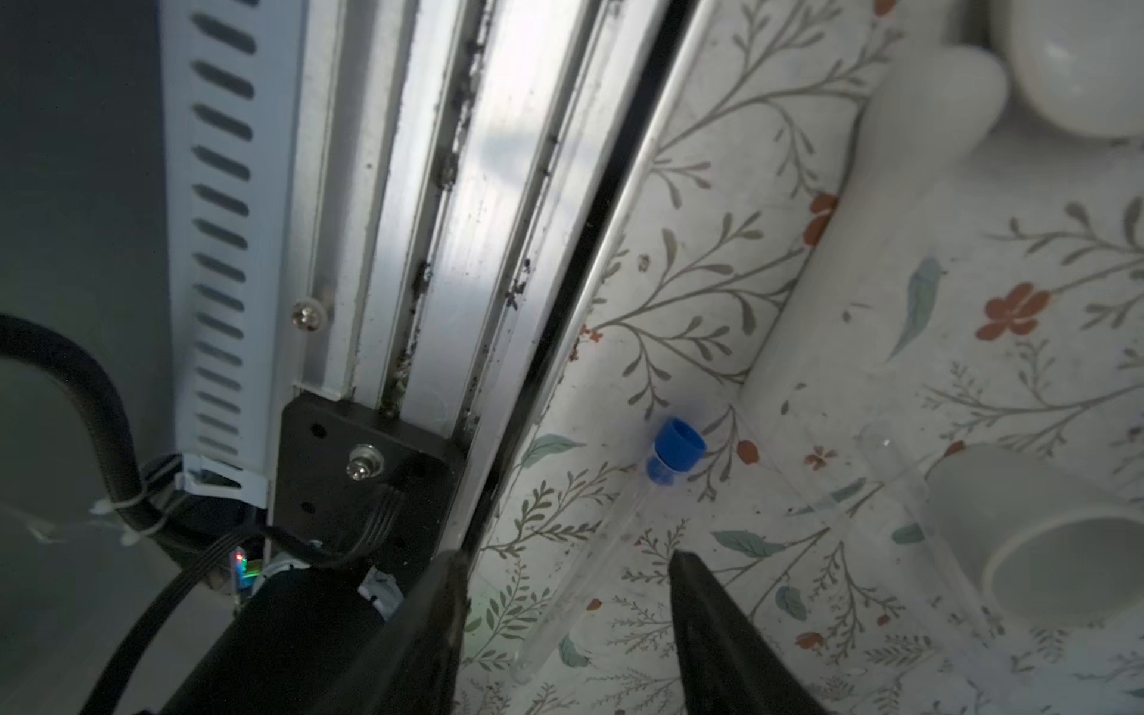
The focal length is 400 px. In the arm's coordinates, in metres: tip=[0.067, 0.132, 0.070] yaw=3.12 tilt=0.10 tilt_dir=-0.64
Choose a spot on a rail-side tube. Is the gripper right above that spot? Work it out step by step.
Rail-side tube: pixel (609, 550)
Going straight down, the gripper lands at: (576, 420)
Gap right in the picture ~ 0.015 m
Gap up in the picture ~ -0.058 m
Picture right, in the arm's axes = (cos(yaw), sin(yaw)) = (cos(3.12), sin(3.12)) = (-1.000, 0.022)
Picture up, in the arm's axes = (-sin(yaw), cos(yaw)) = (-0.022, -1.000)
Move = gap right * picture right + gap up * picture up = 0.015 * (-1.000, 0.022) + (-0.058) * (-0.022, -1.000) = (-0.014, 0.058) m
Target = tip + move = (0.067, 0.132) + (-0.014, 0.058) = (0.053, 0.190) m
Length of the move = sqrt((-0.014)**2 + 0.058**2) = 0.060 m
Lined up (within 0.02 m)? 0.060 >= 0.02, so no
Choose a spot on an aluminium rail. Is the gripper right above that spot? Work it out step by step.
Aluminium rail: pixel (471, 185)
Going straight down, the gripper lands at: (576, 420)
Gap right in the picture ~ -0.033 m
Gap up in the picture ~ 0.077 m
Picture right, in the arm's axes = (cos(yaw), sin(yaw)) = (cos(3.12), sin(3.12)) = (-1.000, 0.022)
Picture up, in the arm's axes = (-sin(yaw), cos(yaw)) = (-0.022, -1.000)
Move = gap right * picture right + gap up * picture up = -0.033 * (-1.000, 0.022) + 0.077 * (-0.022, -1.000) = (0.031, -0.078) m
Target = tip + move = (0.067, 0.132) + (0.031, -0.078) = (0.098, 0.054) m
Length of the move = sqrt(0.031**2 + (-0.078)**2) = 0.084 m
Lined up (within 0.02 m)? 0.084 >= 0.02, so no
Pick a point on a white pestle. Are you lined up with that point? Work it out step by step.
White pestle: pixel (922, 118)
Going straight down, the gripper lands at: (576, 420)
Gap right in the picture ~ 0.078 m
Gap up in the picture ~ 0.093 m
Picture right, in the arm's axes = (cos(yaw), sin(yaw)) = (cos(3.12), sin(3.12)) = (-1.000, 0.022)
Picture up, in the arm's axes = (-sin(yaw), cos(yaw)) = (-0.022, -1.000)
Move = gap right * picture right + gap up * picture up = 0.078 * (-1.000, 0.022) + 0.093 * (-0.022, -1.000) = (-0.080, -0.091) m
Target = tip + move = (0.067, 0.132) + (-0.080, -0.091) = (-0.013, 0.041) m
Length of the move = sqrt((-0.080)**2 + (-0.091)**2) = 0.121 m
Lined up (within 0.02 m)? 0.121 >= 0.02, so no
